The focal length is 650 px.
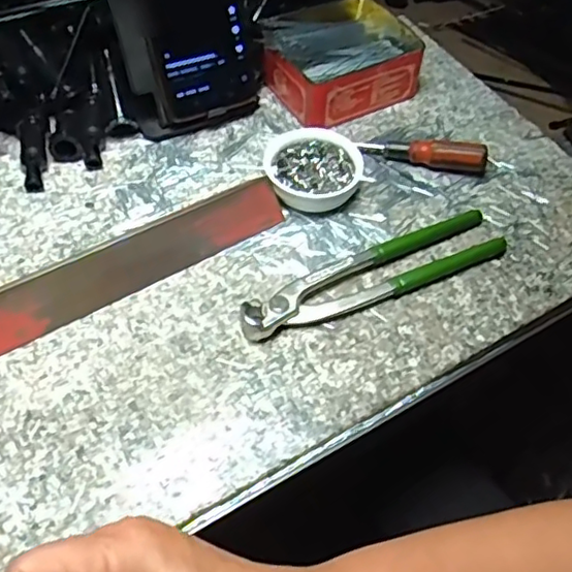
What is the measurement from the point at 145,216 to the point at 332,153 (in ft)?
0.494

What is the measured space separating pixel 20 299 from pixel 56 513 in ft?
0.438

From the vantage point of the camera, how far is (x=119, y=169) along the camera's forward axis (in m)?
0.516

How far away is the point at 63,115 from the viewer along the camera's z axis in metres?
0.531

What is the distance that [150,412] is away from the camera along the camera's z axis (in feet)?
1.285

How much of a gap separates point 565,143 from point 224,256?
0.358m

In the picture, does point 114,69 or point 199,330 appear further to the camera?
point 114,69

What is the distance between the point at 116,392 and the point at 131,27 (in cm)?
26.7

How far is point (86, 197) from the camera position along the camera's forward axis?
49.7cm

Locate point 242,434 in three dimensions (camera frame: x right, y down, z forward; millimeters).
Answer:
(-25, 86, 384)

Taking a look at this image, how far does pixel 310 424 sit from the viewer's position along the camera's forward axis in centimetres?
38.8

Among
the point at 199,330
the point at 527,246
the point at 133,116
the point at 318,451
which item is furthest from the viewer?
the point at 133,116

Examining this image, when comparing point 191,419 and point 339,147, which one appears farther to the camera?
point 339,147

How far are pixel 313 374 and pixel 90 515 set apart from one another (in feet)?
0.482

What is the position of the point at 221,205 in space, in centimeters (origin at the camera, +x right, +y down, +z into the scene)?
(-4.5, -5.7, 46.4)

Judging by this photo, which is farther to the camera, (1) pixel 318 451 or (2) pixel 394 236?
(2) pixel 394 236

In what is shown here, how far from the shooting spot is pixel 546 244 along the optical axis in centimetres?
48.1

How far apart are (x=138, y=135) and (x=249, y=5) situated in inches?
6.18

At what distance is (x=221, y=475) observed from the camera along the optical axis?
36.8 centimetres

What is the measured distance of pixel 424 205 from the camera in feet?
1.648

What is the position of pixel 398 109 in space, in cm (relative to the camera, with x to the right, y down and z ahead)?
(10.1, -15.9, 57.7)

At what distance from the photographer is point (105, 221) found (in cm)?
48.3

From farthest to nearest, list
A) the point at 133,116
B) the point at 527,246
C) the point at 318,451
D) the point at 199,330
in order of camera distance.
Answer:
the point at 133,116 → the point at 527,246 → the point at 199,330 → the point at 318,451
